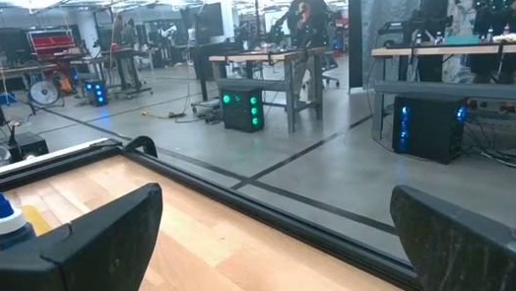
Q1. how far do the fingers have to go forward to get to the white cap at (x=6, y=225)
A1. 17.7 cm

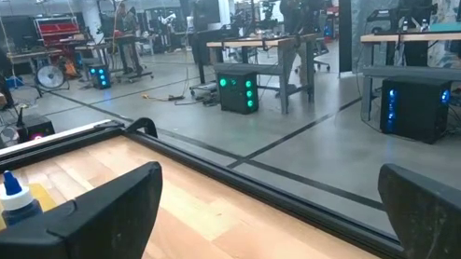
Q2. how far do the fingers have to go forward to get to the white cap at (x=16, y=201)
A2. 17.7 cm

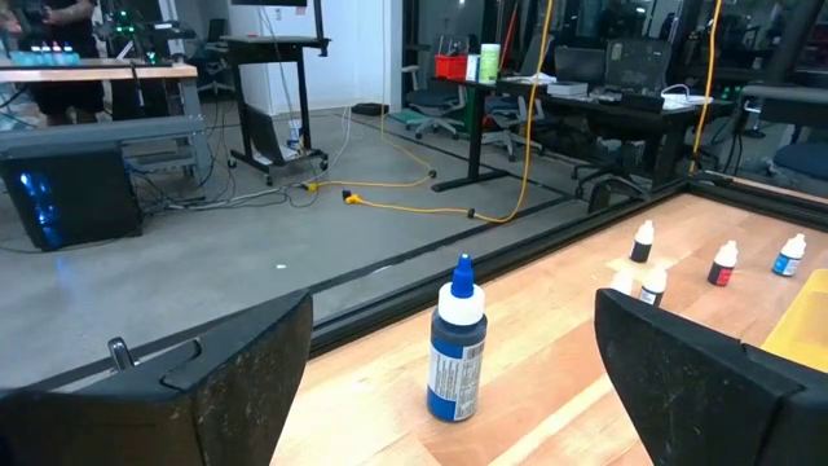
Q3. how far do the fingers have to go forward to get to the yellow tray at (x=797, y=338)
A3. 16.9 cm

